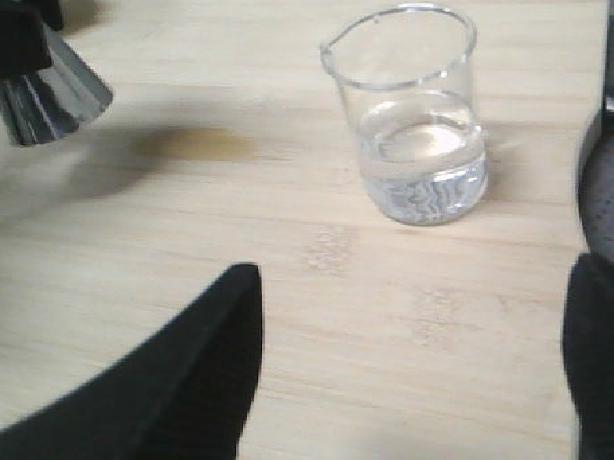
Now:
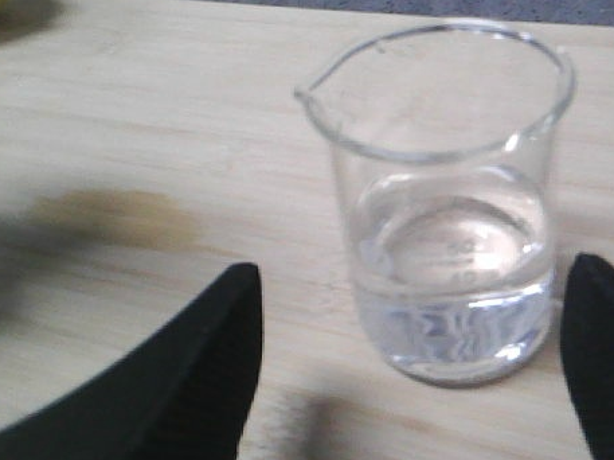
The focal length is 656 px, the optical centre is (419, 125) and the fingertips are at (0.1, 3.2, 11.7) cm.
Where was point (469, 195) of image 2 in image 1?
[425, 110]
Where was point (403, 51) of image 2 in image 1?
[378, 23]
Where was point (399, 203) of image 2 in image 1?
[386, 117]
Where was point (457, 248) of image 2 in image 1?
[421, 144]
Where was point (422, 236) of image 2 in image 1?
[402, 136]
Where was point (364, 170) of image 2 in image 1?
[363, 99]
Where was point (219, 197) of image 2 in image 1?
[262, 126]
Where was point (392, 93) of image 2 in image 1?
[375, 50]
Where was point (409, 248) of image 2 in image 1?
[394, 144]
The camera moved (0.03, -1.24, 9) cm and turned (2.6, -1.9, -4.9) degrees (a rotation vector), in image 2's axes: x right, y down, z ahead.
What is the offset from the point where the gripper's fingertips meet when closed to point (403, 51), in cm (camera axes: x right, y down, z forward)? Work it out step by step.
Match in image 1: (378, 23)
Lens distortion: small
With the camera's turn undone = (378, 23) rotated by (-2.6, 1.9, 4.9) degrees = (407, 51)
Shift in x = 407 - 403 = 4 px, too small to triangulate
Depth ≈ 17.9 cm
Right of the camera = (x - centre x) * depth / focal length = (403 - 419) * 17.9 / 656 = -0.4 cm
Down from the camera = (y - centre y) * depth / focal length = (51 - 125) * 17.9 / 656 = -2.0 cm
From the fingertips = (right, down, depth) - fingertips = (-0.4, -2.0, 17.9) - (0.1, 3.2, 11.7) = (-0.5, -5.2, 6.2) cm
Would the fingertips close on that exact spot? no
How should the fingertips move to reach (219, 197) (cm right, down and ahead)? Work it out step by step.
Match in image 1: (262, 126)
Lens distortion: small
With the camera's turn undone = (262, 126) rotated by (-2.6, 1.9, 4.9) degrees = (284, 143)
Shift in x = 284 - 219 = 65 px
Pixels from centre = 284 - 419 = -135 px
Depth = (focal length * move right - pixels from centre * move ahead) / shift = (656 * 0.03 - (-135) * 9) / 65 = (19.68 - (-1215)) / 65 = 1234.68 / 65 = 19.0 cm
Right of the camera = (x - centre x) * depth / focal length = (219 - 419) * 19.0 / 656 = -5.8 cm
Down from the camera = (y - centre y) * depth / focal length = (197 - 125) * 19.0 / 656 = 2.1 cm
From the fingertips = (right, down, depth) - fingertips = (-5.8, 2.1, 19.0) - (0.1, 3.2, 11.7) = (-5.9, -1.1, 7.3) cm
Would the fingertips close on that exact spot? no
